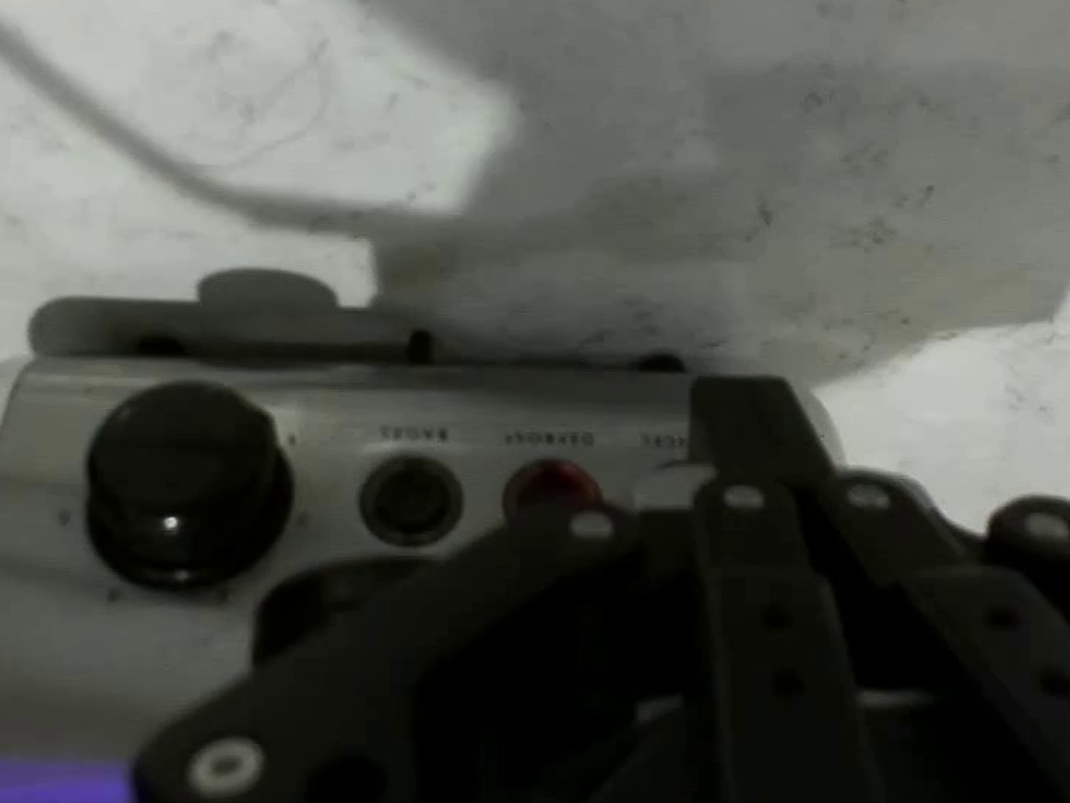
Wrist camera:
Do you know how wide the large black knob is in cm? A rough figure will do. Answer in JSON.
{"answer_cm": 3}

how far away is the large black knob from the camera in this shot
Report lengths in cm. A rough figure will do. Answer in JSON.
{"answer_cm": 16}

